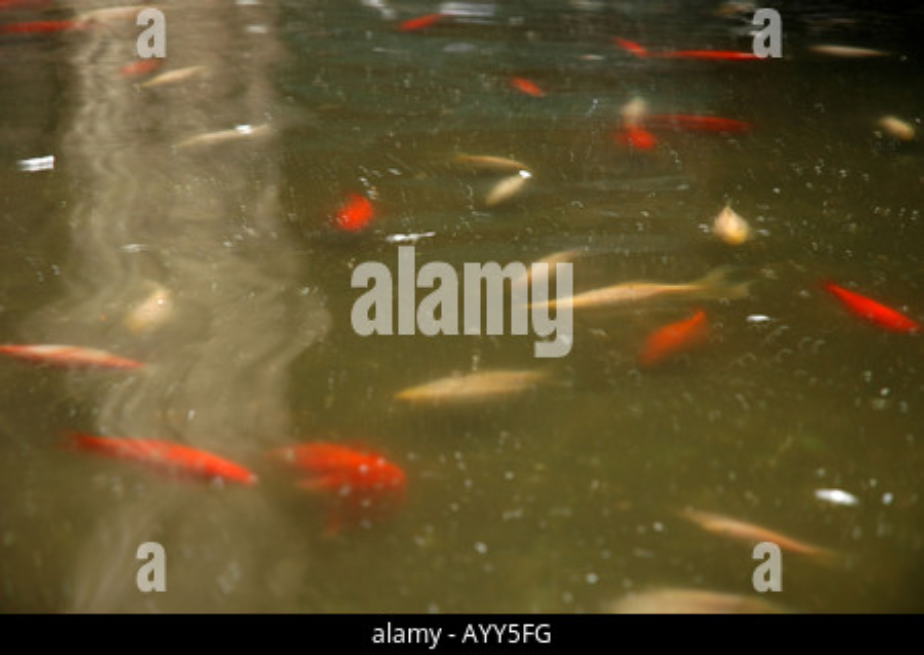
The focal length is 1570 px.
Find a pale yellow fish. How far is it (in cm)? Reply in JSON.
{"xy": [653, 292], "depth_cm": 137.1}
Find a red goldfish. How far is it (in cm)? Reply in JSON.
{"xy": [167, 456], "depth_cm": 115.7}
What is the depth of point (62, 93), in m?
1.938
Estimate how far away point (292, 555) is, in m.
1.086
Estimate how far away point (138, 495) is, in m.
1.129
